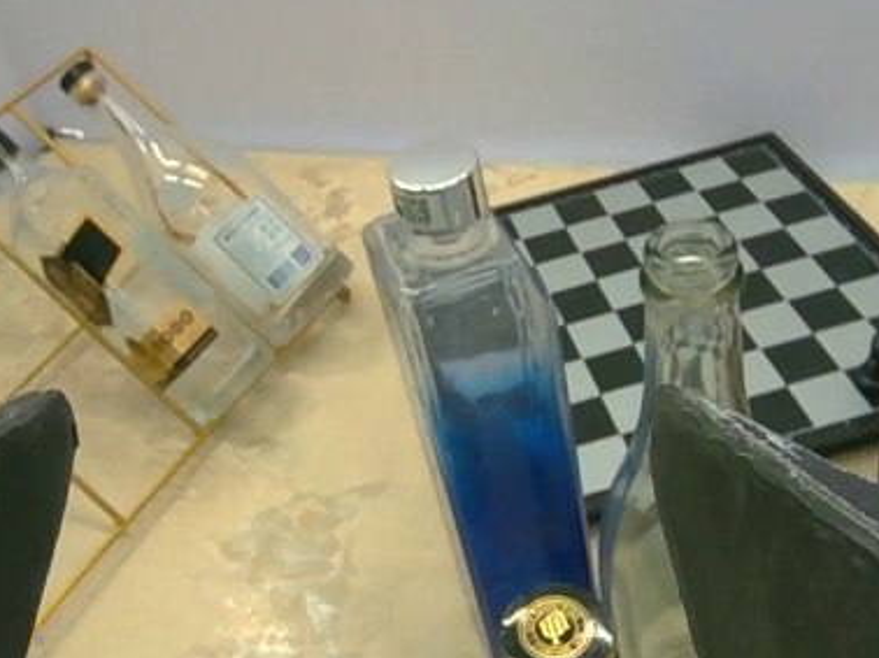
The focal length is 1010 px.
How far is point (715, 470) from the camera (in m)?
0.12
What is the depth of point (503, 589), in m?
0.48
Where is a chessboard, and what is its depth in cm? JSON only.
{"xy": [826, 268], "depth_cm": 69.1}
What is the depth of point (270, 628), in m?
0.60
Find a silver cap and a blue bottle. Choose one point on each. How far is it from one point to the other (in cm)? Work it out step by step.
Silver cap: pixel (436, 170), depth ≈ 36.4 cm
Blue bottle: pixel (470, 317), depth ≈ 37.5 cm
Gap in the image plane ≈ 5.5 cm
Depth gap = 37.5 − 36.4 = 1.1 cm
Straight-line distance = √(gap in the image plane² + depth gap²) = √(5.5² + 1.1²) = 5.6 cm
